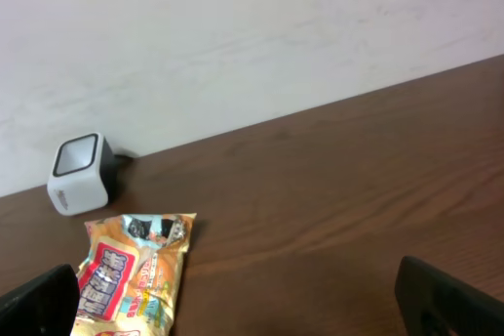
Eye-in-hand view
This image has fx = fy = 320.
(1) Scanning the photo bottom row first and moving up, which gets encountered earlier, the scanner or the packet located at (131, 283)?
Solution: The packet
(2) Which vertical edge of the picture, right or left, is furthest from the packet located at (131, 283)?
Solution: Right
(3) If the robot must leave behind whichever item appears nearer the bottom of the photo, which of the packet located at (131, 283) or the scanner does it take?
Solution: The scanner
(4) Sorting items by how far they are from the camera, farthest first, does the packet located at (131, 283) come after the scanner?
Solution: Yes
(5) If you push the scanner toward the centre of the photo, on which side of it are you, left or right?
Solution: Left
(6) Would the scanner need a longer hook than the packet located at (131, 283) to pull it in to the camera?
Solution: Yes
